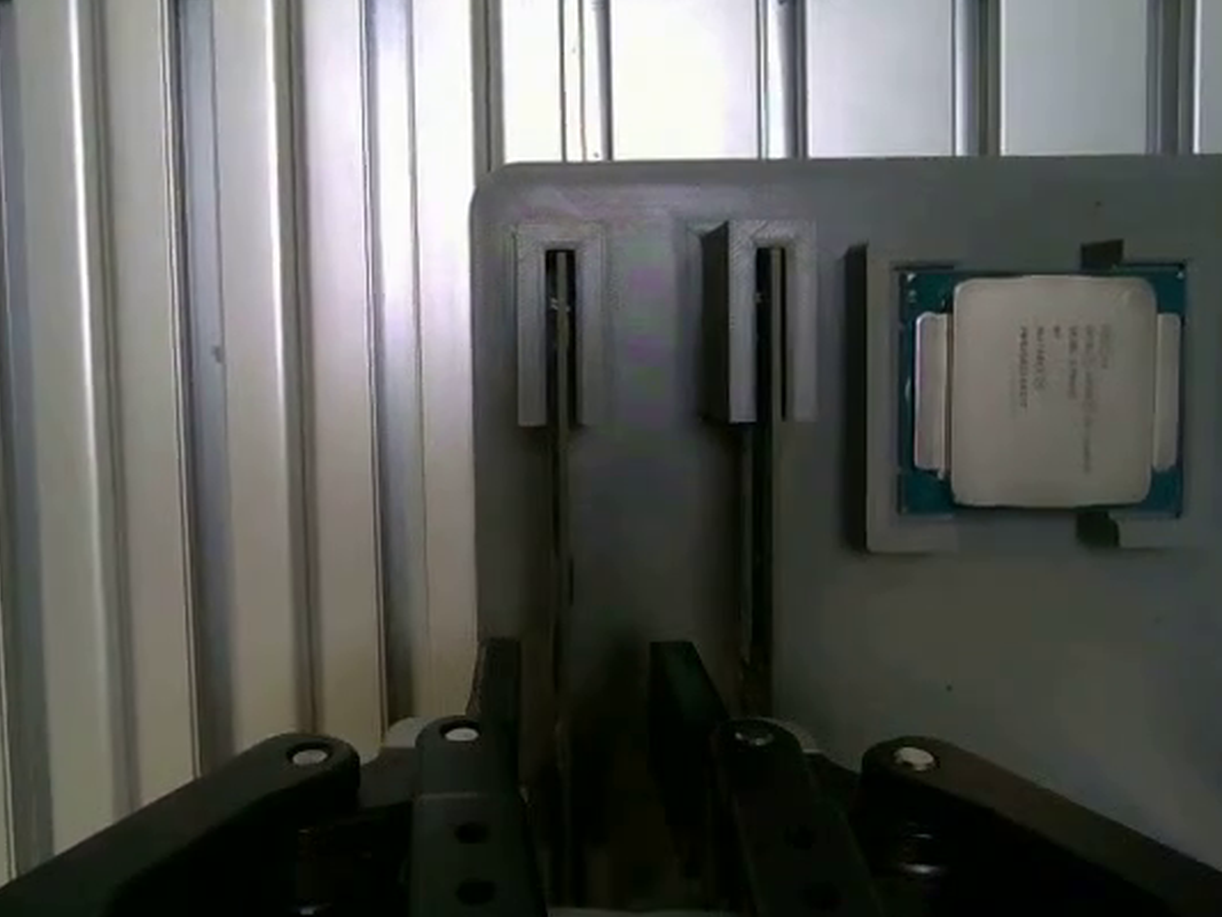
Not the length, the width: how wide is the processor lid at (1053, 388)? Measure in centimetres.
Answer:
4 cm
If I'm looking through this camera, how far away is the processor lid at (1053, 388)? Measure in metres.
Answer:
0.16 m
